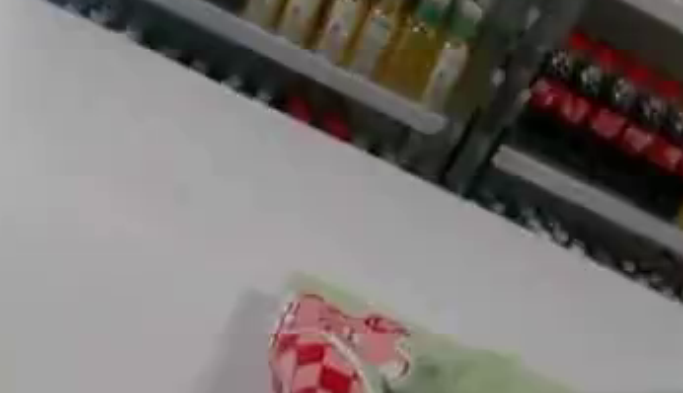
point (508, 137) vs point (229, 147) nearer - Point (229, 147)
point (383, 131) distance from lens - 1484 millimetres
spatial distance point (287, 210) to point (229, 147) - 77 millimetres
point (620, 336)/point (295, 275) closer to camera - Point (295, 275)
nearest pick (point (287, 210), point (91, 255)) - Point (91, 255)
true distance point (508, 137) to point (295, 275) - 1037 millimetres
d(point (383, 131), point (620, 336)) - 1042 millimetres
